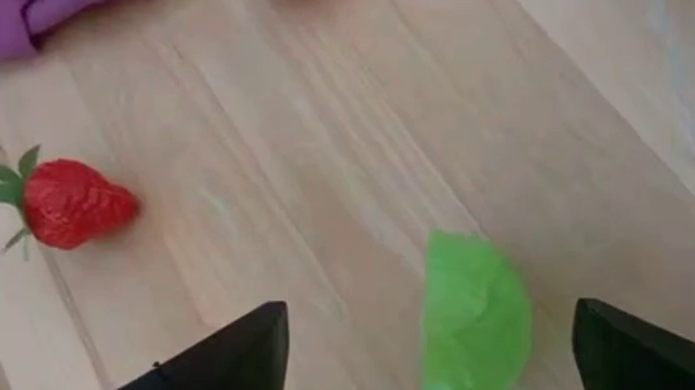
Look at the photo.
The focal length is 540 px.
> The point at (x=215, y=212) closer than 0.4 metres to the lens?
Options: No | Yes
Yes
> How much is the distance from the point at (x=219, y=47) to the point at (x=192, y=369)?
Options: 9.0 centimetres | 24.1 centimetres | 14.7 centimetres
14.7 centimetres
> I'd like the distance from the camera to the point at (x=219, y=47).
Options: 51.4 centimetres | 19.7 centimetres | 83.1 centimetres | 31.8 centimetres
19.7 centimetres
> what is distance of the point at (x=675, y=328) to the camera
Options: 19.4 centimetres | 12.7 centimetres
12.7 centimetres
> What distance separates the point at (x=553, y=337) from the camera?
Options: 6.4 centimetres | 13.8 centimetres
13.8 centimetres
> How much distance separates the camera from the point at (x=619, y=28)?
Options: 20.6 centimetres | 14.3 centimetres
14.3 centimetres
